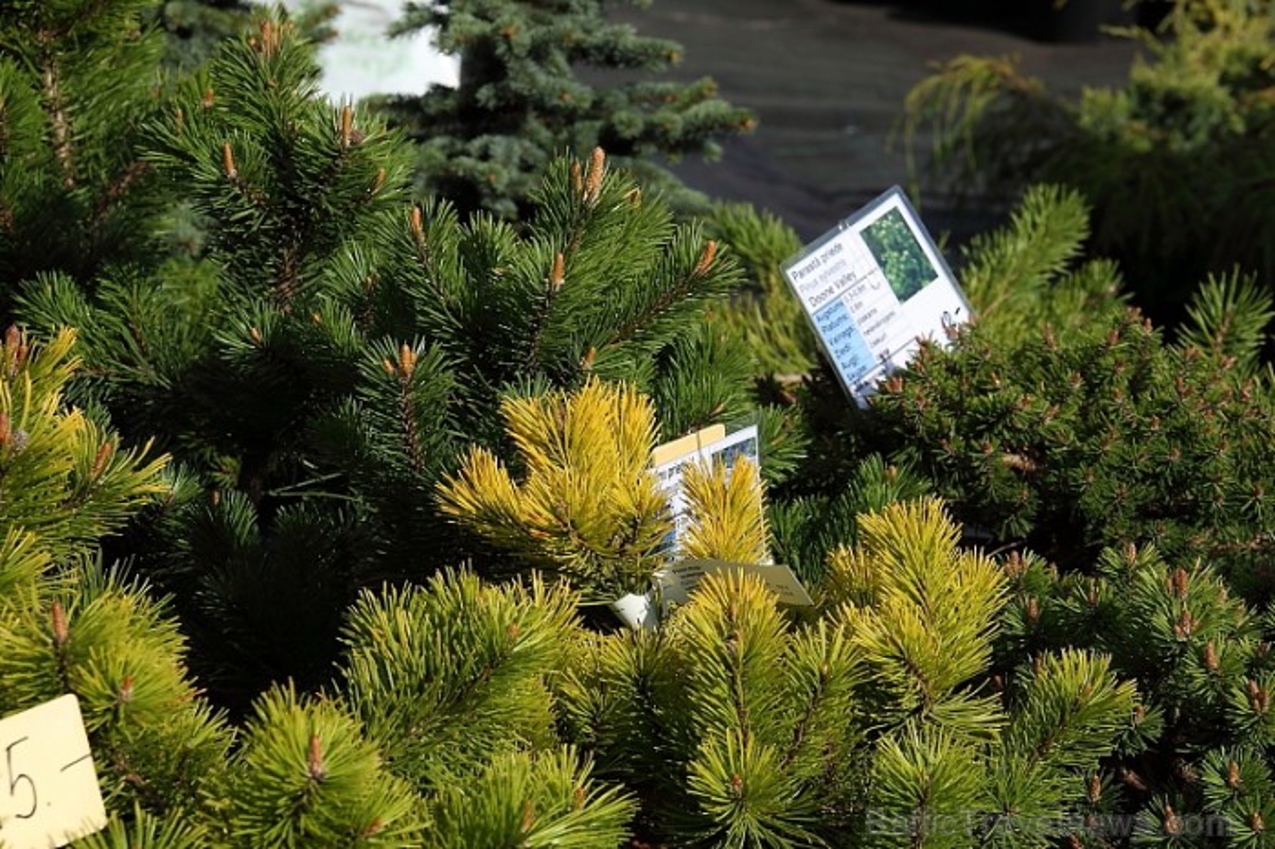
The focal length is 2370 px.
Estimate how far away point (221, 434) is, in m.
1.411
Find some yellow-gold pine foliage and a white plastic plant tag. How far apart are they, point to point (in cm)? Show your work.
Yellow-gold pine foliage: pixel (571, 489), depth: about 116.4 cm
White plastic plant tag: pixel (877, 292), depth: about 163.7 cm
Gap across the image: about 23.3 cm
Depth gap = 163.7 - 116.4 = 47.3 cm
Distance = sqrt(gap across the image^2 + depth gap^2) = sqrt(23.3^2 + 47.3^2) = 52.7 cm
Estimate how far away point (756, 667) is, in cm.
110.8
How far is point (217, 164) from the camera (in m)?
1.313
